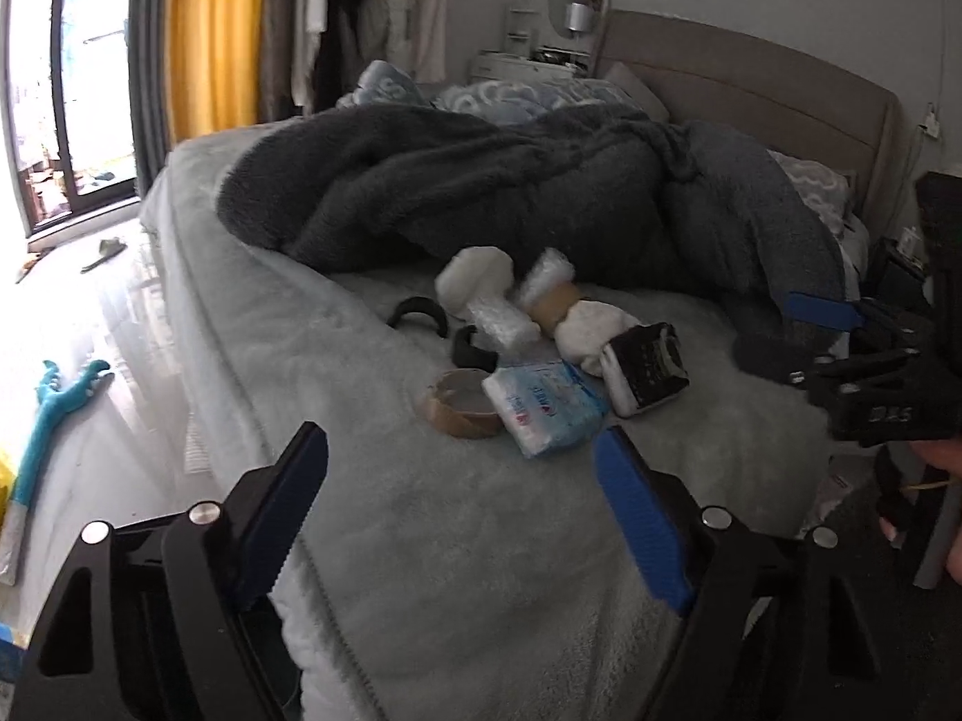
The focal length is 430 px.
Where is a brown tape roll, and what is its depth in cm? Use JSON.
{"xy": [460, 406], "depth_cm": 24.4}
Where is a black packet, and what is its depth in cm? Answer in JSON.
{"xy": [650, 368], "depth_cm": 28.3}
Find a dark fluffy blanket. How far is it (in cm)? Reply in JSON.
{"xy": [532, 198], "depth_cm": 40.5}
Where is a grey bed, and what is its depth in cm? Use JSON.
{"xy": [463, 551], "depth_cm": 18.8}
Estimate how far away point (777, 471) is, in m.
0.23
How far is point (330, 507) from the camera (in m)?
0.21
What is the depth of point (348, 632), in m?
0.16
